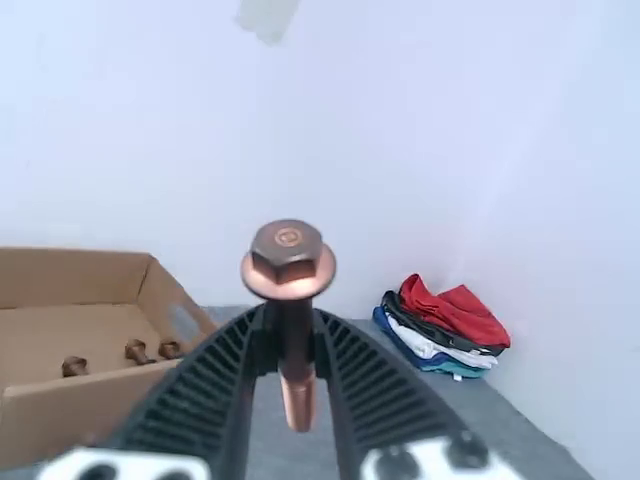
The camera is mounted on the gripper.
Does pixel (312, 99) sit beyond the 70 centimetres mark from the camera? (Y/N) Answer: N
Tell me if the copper bolt at (288, 262) is nearer to the camera than 6 centimetres. (Y/N) Answer: N
What's the depth to pixel (267, 381) in cm? Digits only. Answer: 50
